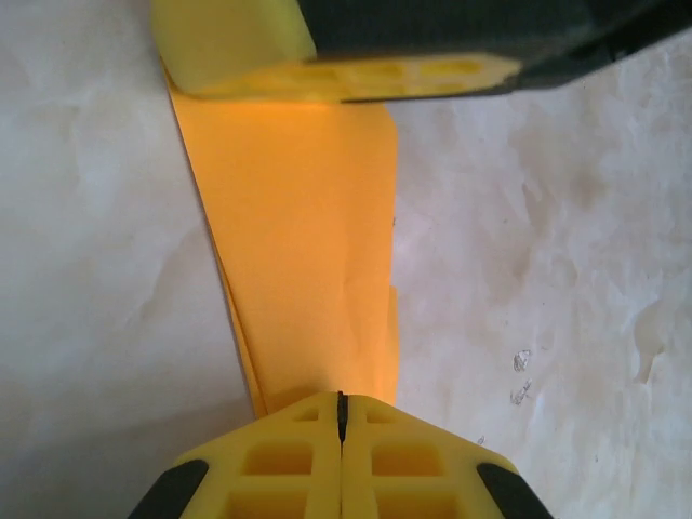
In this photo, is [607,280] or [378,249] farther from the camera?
[607,280]

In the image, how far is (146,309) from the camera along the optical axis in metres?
0.079

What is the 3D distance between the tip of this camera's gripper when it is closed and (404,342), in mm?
28

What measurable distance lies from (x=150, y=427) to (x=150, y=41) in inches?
2.95

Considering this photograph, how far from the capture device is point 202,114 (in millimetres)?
88

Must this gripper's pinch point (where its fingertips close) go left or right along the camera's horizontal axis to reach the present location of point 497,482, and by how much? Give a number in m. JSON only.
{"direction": "right", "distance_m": 0.021}

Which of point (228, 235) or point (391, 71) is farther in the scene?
point (228, 235)

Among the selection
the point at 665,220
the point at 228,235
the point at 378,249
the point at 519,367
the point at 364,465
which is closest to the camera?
the point at 364,465

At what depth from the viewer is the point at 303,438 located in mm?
72

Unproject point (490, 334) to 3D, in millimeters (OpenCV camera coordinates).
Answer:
(47, 22, 132)

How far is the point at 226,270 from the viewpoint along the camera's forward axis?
0.087m

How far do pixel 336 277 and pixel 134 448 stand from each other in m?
0.053

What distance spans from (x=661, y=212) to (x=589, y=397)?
12.2cm

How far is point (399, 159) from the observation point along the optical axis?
0.119 m

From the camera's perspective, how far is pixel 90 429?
7.2 centimetres

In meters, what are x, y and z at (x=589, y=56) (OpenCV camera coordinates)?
(0.043, -0.035, 0.072)

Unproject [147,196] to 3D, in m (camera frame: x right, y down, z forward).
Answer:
(-0.037, -0.013, 0.081)

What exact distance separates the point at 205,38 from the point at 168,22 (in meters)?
0.012

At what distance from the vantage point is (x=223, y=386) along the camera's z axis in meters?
0.085

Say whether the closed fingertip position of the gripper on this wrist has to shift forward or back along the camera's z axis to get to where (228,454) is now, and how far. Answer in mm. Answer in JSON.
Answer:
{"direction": "back", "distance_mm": 28}

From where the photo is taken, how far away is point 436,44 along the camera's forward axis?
0.177 ft

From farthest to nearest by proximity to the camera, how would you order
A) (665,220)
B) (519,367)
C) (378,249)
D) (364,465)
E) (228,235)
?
(665,220) → (519,367) → (378,249) → (228,235) → (364,465)

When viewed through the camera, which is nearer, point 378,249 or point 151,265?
point 151,265

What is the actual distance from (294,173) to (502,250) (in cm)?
7.9

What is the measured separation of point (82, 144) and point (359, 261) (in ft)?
0.206

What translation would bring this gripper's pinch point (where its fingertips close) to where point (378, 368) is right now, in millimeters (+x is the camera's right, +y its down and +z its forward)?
(9, -8, 11)

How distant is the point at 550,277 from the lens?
6.10 inches
